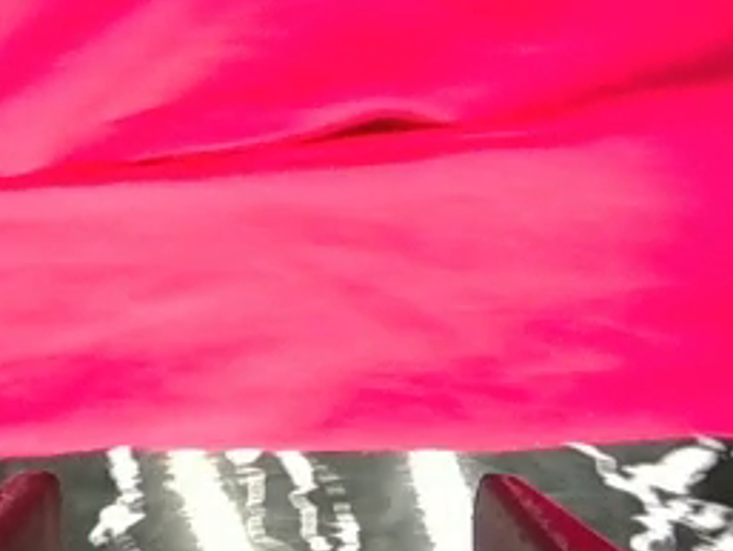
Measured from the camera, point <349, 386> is 270 mm away.
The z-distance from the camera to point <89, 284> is 275 mm.
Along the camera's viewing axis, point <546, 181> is 225 mm out.
